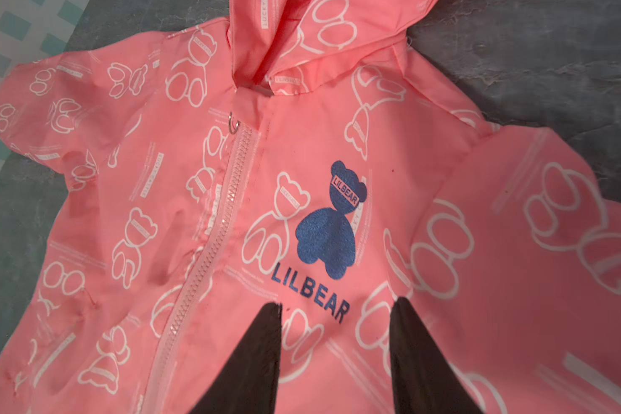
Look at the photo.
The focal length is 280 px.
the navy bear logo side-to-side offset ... left by 0.4 centimeters
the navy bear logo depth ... 19.5 centimeters
